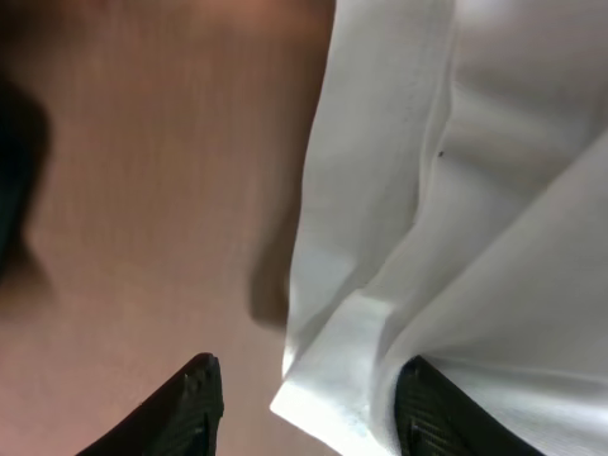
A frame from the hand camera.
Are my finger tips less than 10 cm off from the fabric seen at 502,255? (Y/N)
Y.

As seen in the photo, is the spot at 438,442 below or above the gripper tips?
Below.

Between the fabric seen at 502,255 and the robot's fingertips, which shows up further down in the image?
The robot's fingertips.

